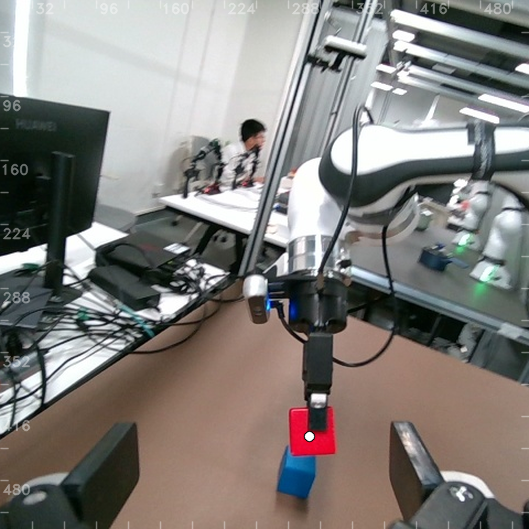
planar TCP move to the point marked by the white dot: 3.1 centimeters right; 18.0 centimeters down
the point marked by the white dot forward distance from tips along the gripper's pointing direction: 35.9 centimeters
